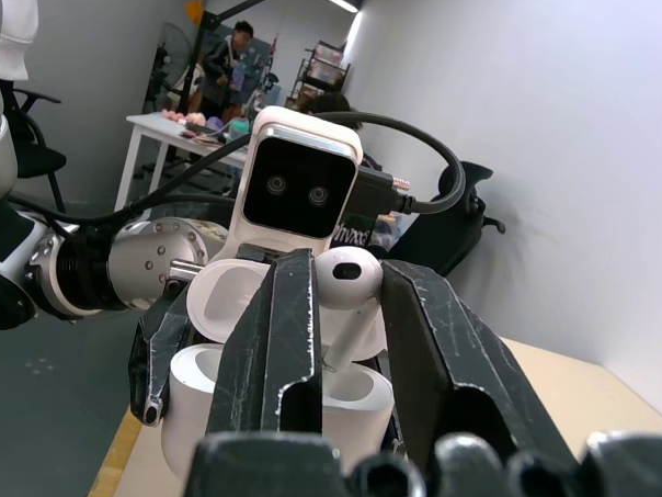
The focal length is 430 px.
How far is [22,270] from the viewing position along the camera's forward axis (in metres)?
0.28

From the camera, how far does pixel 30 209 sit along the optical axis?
0.28 meters

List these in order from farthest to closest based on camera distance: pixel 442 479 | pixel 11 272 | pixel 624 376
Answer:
pixel 624 376, pixel 11 272, pixel 442 479

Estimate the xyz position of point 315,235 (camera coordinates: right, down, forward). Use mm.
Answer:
(-6, -6, 177)

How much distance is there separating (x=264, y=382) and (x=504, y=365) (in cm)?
3.5

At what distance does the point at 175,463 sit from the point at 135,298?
19.5 centimetres

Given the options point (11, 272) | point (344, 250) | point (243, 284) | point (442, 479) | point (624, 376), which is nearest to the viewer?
point (442, 479)

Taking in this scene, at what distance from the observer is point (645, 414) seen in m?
0.73

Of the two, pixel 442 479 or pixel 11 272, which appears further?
pixel 11 272

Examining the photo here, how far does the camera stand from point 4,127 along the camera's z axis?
235 mm

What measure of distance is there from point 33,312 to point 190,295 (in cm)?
22.6

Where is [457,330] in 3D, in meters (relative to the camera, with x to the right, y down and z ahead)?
(0.020, 0.013, 0.068)

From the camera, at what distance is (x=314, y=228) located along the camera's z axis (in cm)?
17.6

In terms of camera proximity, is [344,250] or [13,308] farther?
[13,308]

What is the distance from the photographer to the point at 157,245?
0.852 ft

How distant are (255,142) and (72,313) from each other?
0.710 ft

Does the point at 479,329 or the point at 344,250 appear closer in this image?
the point at 479,329

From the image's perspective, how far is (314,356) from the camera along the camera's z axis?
62mm

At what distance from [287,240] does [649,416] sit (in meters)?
0.83

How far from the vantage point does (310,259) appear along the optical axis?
0.300 feet

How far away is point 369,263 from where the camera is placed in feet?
0.33

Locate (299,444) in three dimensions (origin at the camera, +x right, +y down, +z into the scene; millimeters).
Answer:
(-3, 21, 46)

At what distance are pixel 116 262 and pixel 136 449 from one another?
0.13 meters
